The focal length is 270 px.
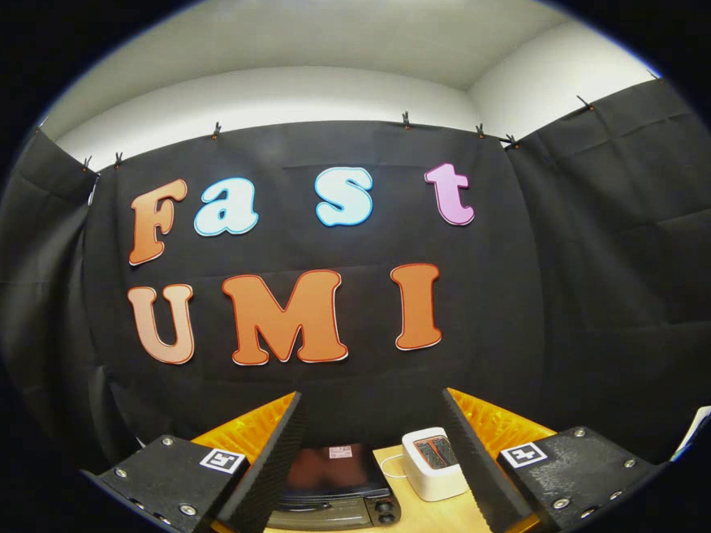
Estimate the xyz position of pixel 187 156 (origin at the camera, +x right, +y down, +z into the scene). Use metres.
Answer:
(-0.645, -0.497, 0.782)

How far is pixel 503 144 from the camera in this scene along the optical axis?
41.59 inches

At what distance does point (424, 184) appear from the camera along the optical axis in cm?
88.3

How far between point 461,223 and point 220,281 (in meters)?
0.809

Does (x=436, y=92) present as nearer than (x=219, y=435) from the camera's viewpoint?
No

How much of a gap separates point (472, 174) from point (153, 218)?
1.207 m

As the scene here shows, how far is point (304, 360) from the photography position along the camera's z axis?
0.687 m

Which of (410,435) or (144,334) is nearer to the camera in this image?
(410,435)

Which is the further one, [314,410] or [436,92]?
[436,92]

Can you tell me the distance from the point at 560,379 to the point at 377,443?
0.733 meters

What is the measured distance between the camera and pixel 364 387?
2.276 ft

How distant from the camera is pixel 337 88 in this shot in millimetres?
1100

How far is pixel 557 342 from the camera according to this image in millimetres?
752

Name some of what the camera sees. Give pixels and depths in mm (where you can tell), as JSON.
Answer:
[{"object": "light wood-grain table", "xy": [410, 527]}, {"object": "black toaster oven", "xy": [335, 491]}, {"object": "white toaster", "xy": [433, 464], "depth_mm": 352}]

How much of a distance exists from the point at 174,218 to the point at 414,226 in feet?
2.610

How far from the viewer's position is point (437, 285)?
79.7 cm

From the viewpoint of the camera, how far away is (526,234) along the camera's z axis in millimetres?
899

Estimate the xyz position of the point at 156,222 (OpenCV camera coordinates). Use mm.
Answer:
(-681, -187, 710)
